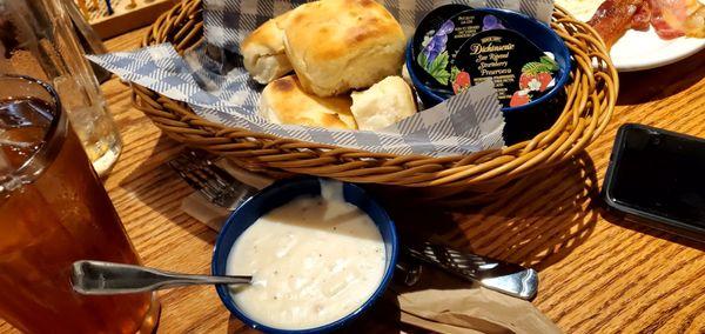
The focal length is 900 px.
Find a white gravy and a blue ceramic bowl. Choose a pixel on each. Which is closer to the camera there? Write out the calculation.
White gravy: pixel (308, 261), depth ≈ 50.0 cm
Blue ceramic bowl: pixel (531, 34), depth ≈ 59.8 cm
Compare the depths: 50.0 < 59.8
Closer: white gravy
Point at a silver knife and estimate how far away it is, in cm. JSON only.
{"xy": [478, 269], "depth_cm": 50.9}
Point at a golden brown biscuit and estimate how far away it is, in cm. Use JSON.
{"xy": [303, 106], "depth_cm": 57.1}
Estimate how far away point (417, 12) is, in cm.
61.8
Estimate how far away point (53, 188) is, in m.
0.438
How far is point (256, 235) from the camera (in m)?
0.513
